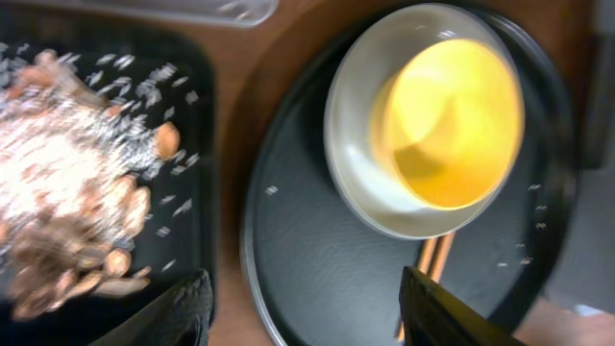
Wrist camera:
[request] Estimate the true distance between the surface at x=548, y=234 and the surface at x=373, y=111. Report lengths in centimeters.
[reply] Roughly 27.9 centimetres.
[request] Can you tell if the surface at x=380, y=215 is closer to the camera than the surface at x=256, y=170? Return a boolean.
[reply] false
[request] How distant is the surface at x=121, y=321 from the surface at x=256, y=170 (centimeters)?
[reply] Roughly 13.7 centimetres.
